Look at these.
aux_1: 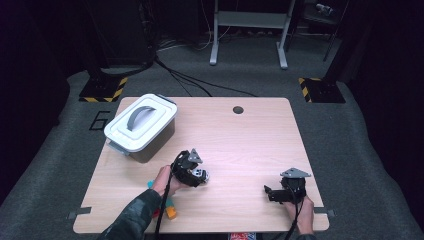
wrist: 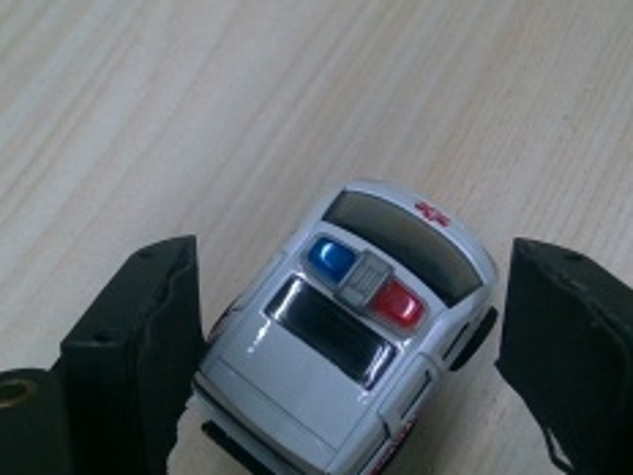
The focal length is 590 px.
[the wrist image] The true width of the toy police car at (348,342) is 34 millimeters.
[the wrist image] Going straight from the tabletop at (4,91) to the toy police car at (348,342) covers 117 millimeters.
